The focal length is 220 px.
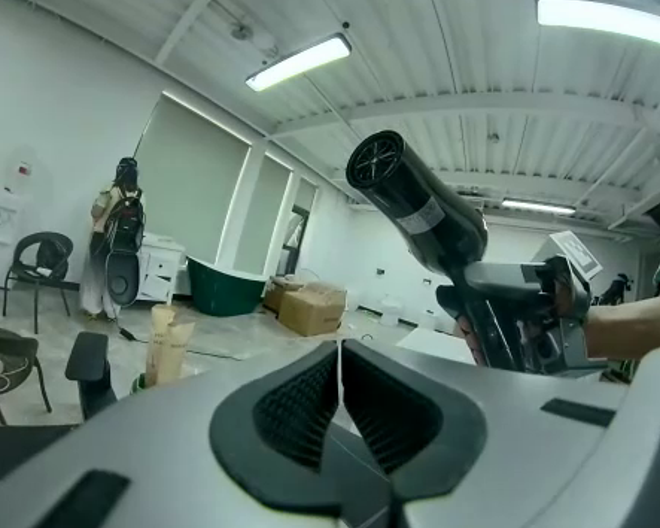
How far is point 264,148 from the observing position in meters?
3.444

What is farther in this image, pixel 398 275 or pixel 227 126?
pixel 398 275

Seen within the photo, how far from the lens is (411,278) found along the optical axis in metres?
4.989

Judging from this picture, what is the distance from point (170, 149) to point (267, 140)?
5.282 ft

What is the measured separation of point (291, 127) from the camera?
295.9 centimetres

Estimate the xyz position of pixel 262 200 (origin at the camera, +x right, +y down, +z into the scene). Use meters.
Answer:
(-1.194, -1.106, 3.790)

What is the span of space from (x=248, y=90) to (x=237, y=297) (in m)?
2.811

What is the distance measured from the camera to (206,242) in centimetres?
318.5

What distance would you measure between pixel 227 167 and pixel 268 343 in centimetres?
263.3

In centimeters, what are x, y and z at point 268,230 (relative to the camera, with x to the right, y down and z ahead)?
(-113.6, -61.0, 406.8)

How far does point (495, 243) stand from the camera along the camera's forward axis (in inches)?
159.65

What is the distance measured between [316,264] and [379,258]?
1.531m

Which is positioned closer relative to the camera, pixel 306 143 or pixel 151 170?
pixel 151 170

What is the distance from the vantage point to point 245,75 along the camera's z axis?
2.059 m

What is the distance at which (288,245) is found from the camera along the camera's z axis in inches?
187.54

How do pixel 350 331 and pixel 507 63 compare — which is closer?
pixel 507 63

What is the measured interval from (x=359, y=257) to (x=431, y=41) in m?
4.775

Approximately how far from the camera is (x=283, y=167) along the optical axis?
395.1cm

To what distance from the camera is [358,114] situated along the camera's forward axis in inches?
91.53

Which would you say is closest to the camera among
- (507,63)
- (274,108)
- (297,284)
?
(507,63)

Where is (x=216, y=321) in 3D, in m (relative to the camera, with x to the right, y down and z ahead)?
(-1.405, 0.739, 2.651)

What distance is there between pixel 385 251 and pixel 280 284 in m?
2.811

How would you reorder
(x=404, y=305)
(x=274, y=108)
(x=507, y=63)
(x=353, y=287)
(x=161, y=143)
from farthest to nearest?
(x=353, y=287), (x=404, y=305), (x=274, y=108), (x=161, y=143), (x=507, y=63)
